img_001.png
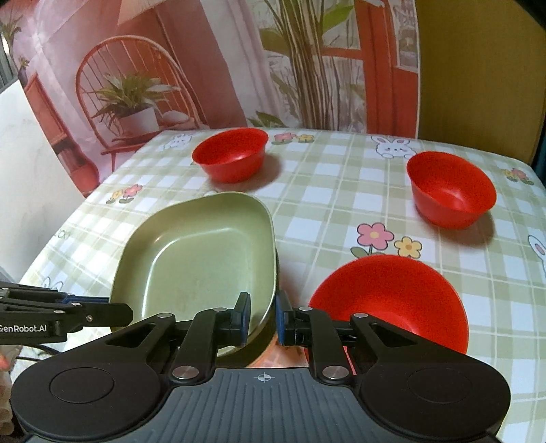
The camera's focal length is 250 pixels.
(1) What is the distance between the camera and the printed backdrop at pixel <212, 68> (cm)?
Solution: About 47.9 centimetres
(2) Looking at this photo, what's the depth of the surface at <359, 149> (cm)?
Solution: About 39.4 centimetres
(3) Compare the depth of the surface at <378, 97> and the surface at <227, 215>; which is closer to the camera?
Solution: The surface at <227, 215>
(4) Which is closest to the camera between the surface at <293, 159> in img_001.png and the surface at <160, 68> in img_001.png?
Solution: The surface at <293, 159> in img_001.png
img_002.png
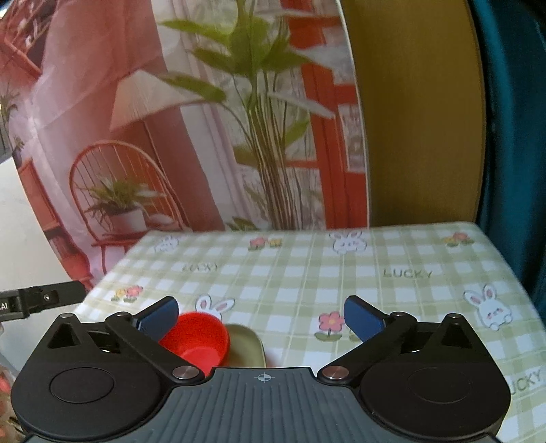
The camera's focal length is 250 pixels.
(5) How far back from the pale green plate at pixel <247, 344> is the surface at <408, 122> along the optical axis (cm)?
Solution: About 15.9 centimetres
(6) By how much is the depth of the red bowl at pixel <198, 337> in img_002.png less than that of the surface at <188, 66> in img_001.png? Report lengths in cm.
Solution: 15.1 centimetres
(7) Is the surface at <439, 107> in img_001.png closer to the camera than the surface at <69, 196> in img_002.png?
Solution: Yes
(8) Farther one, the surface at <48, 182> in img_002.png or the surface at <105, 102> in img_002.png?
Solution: The surface at <48, 182> in img_002.png
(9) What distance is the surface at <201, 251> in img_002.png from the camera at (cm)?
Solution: About 61.0 centimetres
